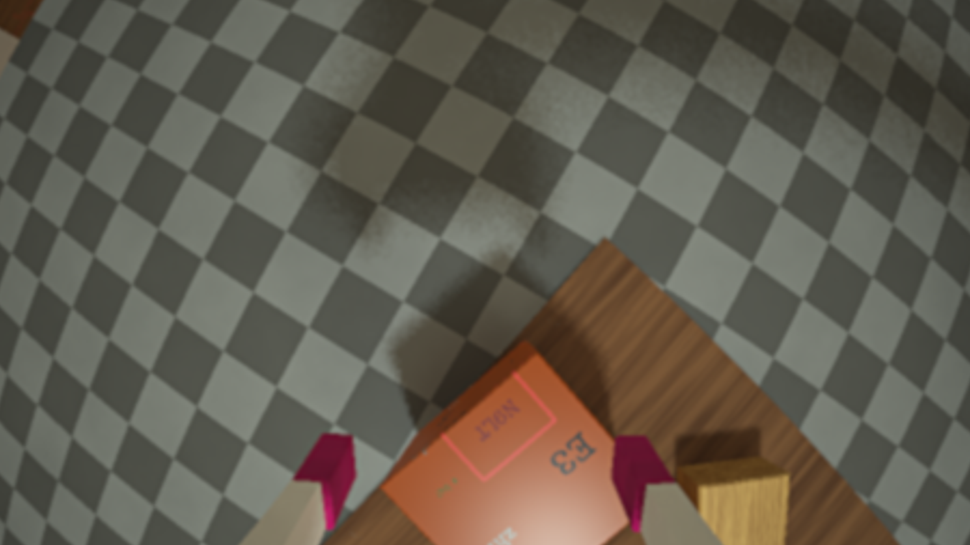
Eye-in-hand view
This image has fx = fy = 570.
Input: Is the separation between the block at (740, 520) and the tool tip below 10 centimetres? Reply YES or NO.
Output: NO
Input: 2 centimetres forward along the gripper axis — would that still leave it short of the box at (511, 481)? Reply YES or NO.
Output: YES
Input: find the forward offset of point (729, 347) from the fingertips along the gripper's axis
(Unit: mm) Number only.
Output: 158
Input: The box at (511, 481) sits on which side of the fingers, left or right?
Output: right
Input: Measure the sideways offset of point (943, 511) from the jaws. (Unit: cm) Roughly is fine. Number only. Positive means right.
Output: 34
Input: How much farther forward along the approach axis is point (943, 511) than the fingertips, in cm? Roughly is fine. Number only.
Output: 13
